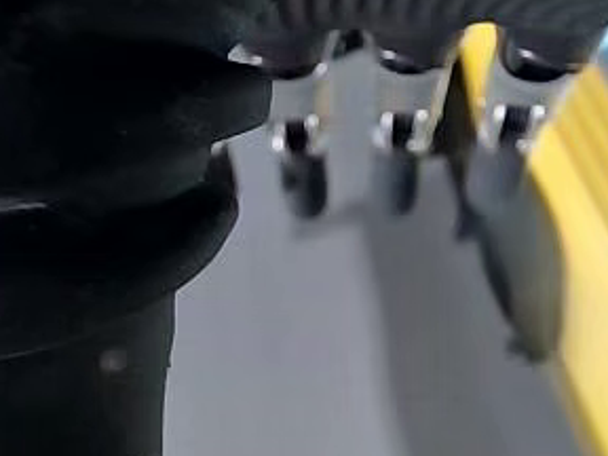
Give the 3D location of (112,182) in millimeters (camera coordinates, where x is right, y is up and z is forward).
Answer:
(-17, 4, 59)

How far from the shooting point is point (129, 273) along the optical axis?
63 millimetres

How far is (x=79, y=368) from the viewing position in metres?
0.067

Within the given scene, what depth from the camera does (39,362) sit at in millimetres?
64

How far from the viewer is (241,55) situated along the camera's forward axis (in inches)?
5.50

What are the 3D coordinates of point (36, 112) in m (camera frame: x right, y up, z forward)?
(-0.021, 0.009, 0.052)

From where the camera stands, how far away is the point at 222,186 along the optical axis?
7.5 centimetres

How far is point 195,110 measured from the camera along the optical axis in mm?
63

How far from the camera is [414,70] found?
0.531 ft

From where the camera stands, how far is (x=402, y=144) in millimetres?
184

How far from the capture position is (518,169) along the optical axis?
0.182 meters
